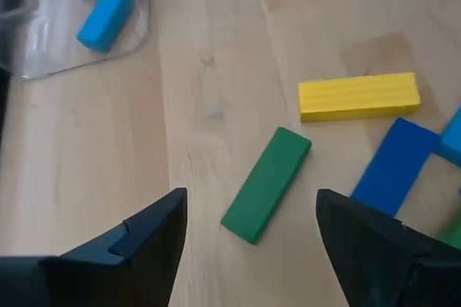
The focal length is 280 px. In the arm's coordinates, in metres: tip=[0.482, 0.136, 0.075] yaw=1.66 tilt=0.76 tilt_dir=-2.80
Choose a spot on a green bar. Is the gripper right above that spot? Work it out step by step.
Green bar: at (265, 184)
Where the gripper would land: (270, 226)
Offset right in the picture ≈ -0.002 m
Offset up in the picture ≈ 0.024 m
Picture right, in the arm's axes = (cos(yaw), sin(yaw)) = (cos(1.66), sin(1.66)) = (-0.089, 0.996)
Picture up, in the arm's axes = (-sin(yaw), cos(yaw)) = (-0.996, -0.089)
Move = offset right · picture right + offset up · picture up = -0.002 · (-0.089, 0.996) + 0.024 · (-0.996, -0.089) = (-0.024, -0.004) m
Goal = tip + move = (0.482, 0.136) + (-0.024, -0.004) = (0.458, 0.132) m
Distance to move = √((-0.024)² + (-0.004)²) = 0.024 m
Lined up (within 0.02 m)? 0.024 ≥ 0.02, so no
